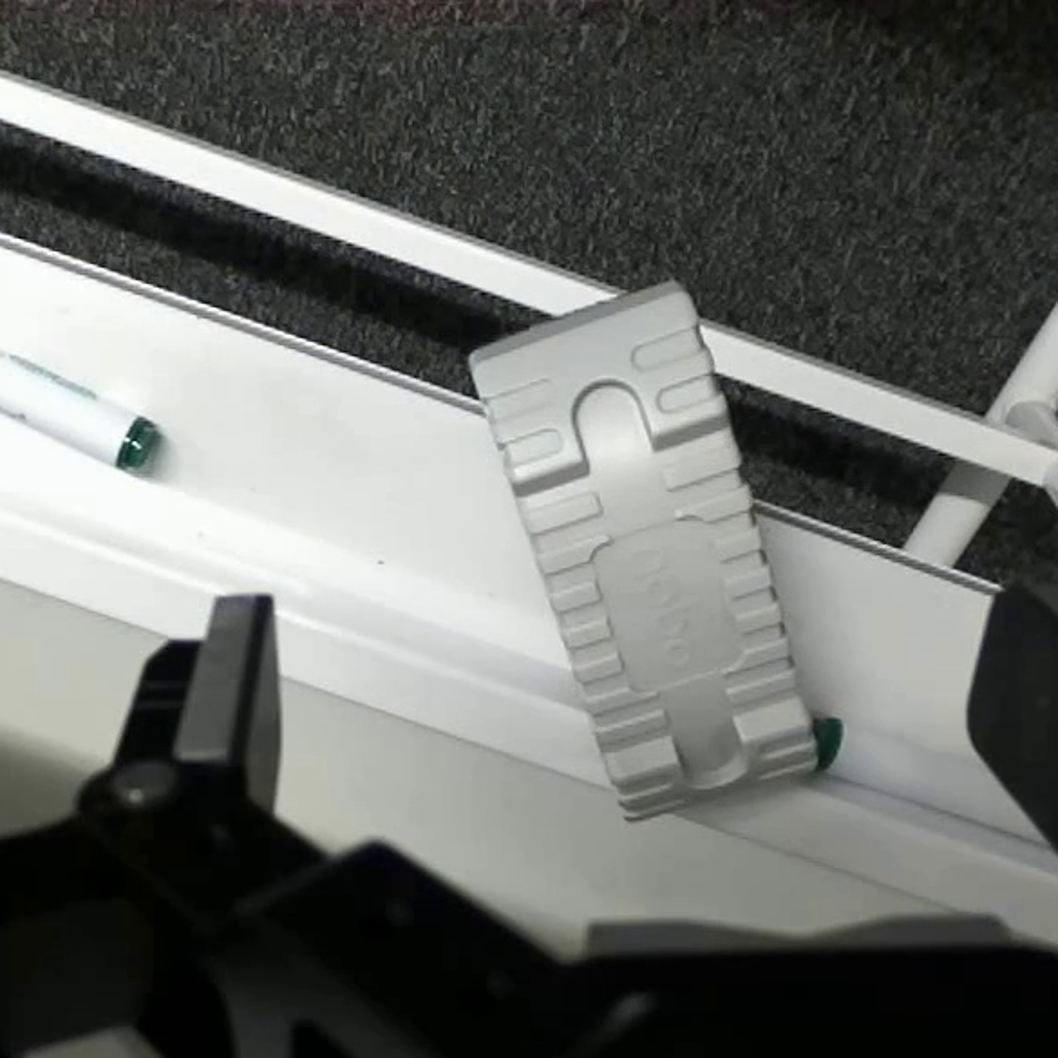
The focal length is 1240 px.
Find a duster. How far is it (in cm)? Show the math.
Location: (651, 561)
Opposite edges: (574, 311), (728, 787)
Apparent size = sqrt((728 - 574)^2 + (787 - 311)^2) = 500 px
Physical size: about 11.9 cm
Distance = focal length * physical size / apparent size = 1240 * 11.9 / 500 = 29.5 cm
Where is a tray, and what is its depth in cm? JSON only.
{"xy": [351, 472], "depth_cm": 33.6}
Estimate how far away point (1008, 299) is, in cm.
97.1
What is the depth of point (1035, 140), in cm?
91.7
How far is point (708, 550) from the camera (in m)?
0.278
